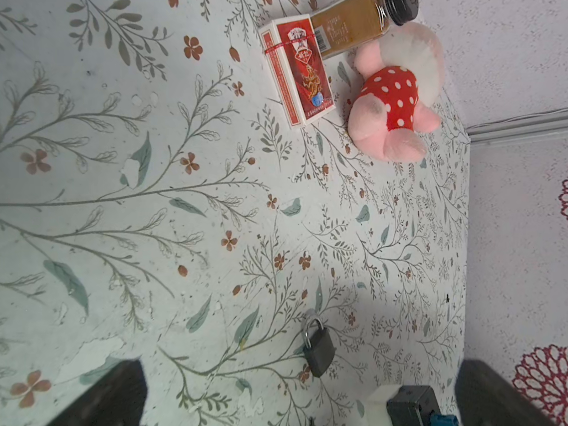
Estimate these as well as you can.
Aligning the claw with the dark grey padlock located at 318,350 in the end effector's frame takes 1 inch right and 7 inches down.
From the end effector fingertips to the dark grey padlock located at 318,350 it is 9 inches.
